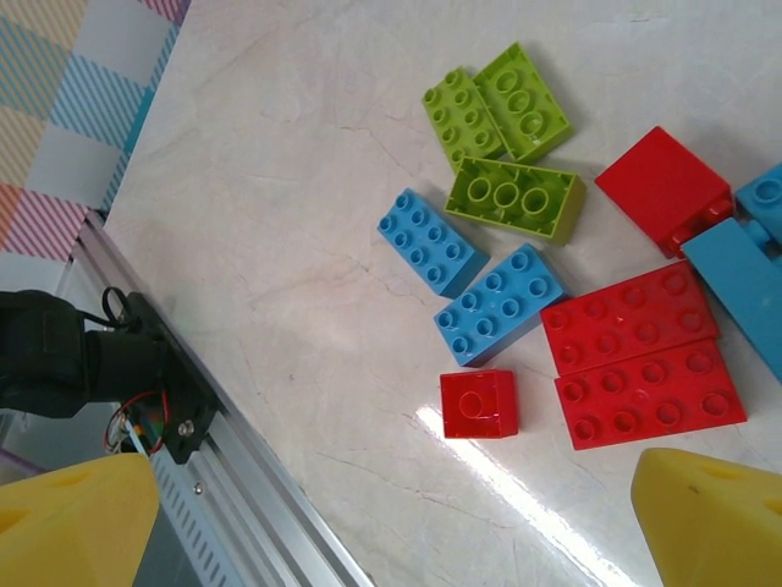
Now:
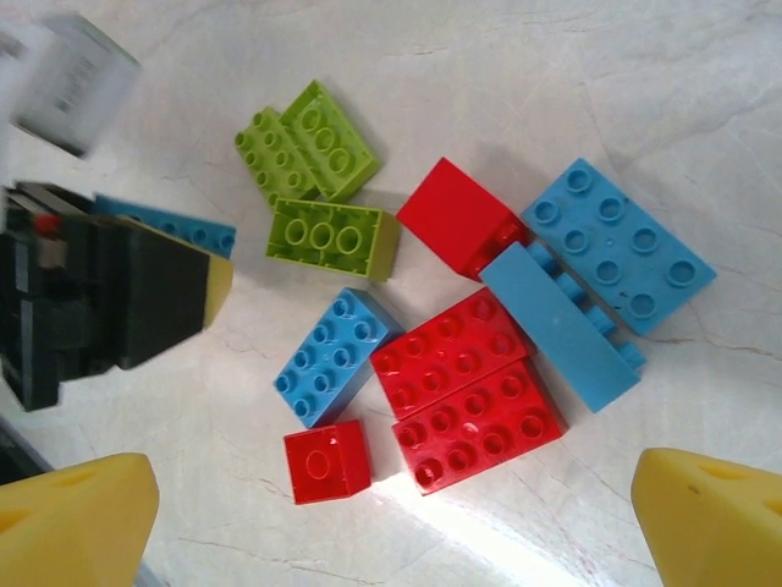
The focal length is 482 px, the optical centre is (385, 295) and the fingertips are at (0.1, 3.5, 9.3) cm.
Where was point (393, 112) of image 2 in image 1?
[595, 79]
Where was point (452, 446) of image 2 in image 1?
[618, 409]
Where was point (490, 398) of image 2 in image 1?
[670, 370]
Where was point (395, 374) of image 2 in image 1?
[565, 332]
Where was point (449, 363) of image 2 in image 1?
[627, 330]
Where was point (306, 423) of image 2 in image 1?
[459, 361]
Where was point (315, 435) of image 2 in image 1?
[472, 377]
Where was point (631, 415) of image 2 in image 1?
out of view
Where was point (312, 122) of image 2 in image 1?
[507, 84]
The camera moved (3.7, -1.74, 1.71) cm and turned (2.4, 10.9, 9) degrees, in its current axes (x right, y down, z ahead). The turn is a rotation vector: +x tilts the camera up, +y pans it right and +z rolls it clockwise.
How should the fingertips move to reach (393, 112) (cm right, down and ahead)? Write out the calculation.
Same point in image 1: (595, 79)
Lens distortion: small
Corrected for the turn = (595, 79) rotated by (-2.4, -10.9, -9) degrees = (459, 93)
Parallax in x = 459 - 393 = 66 px
Pixels from centre = 459 - 385 = 74 px
Depth = (focal length * move right - pixels from centre * move ahead) / parallax = (482 * 3.7 - 74 * 1.71) / 66 = (1783.4 - 126.54) / 66 = 1656.86 / 66 = 25.1 cm
Right of the camera = (x - centre x) * depth / focal length = (393 - 385) * 25.1 / 482 = 0.4 cm
Down from the camera = (y - centre y) * depth / focal length = (112 - 295) * 25.1 / 482 = -9.5 cm
Offset = (right, down, depth) - fingertips = (0.4, -9.5, 25.1) - (0.1, 3.5, 9.3) = (0.3, -13.0, 15.8) cm
Is that point where the fingertips would close? no
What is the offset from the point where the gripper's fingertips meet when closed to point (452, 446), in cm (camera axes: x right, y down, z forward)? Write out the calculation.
Same point in image 1: (618, 409)
Lens distortion: small
Corrected for the turn = (618, 409) rotated by (-2.4, -10.9, -9) degrees = (530, 393)
Parallax in x = 530 - 452 = 78 px
Pixels from centre = 530 - 385 = 145 px
Depth = (focal length * move right - pixels from centre * move ahead) / parallax = (482 * 3.7 - 145 * 1.71) / 78 = (1783.4 - 247.95) / 78 = 1535.45 / 78 = 19.7 cm
Right of the camera = (x - centre x) * depth / focal length = (452 - 385) * 19.7 / 482 = 2.7 cm
Down from the camera = (y - centre y) * depth / focal length = (446 - 295) * 19.7 / 482 = 6.2 cm
Offset = (right, down, depth) - fingertips = (2.7, 6.2, 19.7) - (0.1, 3.5, 9.3) = (2.6, 2.7, 10.4) cm
Is that point where the fingertips would close? no
